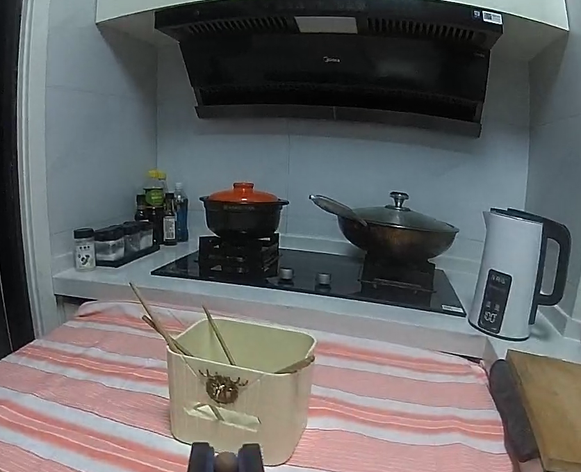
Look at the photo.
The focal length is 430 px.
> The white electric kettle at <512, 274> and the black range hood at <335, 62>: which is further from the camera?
the black range hood
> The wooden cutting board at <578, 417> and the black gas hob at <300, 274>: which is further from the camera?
the black gas hob
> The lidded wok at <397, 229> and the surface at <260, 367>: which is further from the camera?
the lidded wok at <397, 229>
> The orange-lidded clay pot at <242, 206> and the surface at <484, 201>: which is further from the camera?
the surface at <484, 201>
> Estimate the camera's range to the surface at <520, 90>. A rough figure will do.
117 centimeters
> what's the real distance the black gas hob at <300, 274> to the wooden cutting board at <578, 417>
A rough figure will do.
72 centimeters
